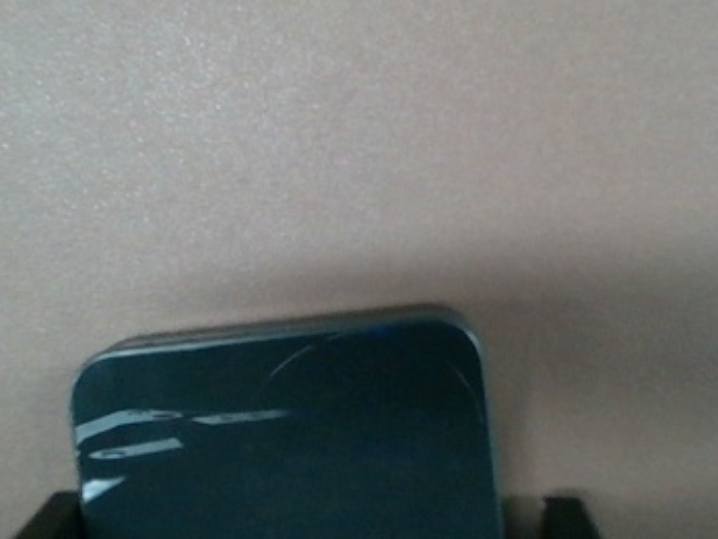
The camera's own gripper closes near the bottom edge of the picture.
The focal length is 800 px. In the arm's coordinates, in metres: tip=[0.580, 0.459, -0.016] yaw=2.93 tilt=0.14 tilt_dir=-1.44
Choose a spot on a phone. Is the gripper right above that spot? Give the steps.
Phone: at (287, 484)
Spot straight below the gripper: (326, 519)
Gap right in the picture ~ -0.003 m
Gap up in the picture ~ 0.016 m
Picture right, in the arm's axes = (cos(yaw), sin(yaw)) = (cos(2.93), sin(2.93)) = (-0.978, 0.210)
Picture up, in the arm's axes = (-sin(yaw), cos(yaw)) = (-0.210, -0.978)
Move = gap right * picture right + gap up * picture up = -0.003 * (-0.978, 0.210) + 0.016 * (-0.210, -0.978) = (0.000, -0.016) m
Goal = tip + move = (0.580, 0.459) + (0.000, -0.016) = (0.580, 0.443) m
Distance to move = sqrt(0.000**2 + (-0.016)**2) = 0.016 m
Lined up (within 0.02 m)? 0.016 < 0.02, so yes
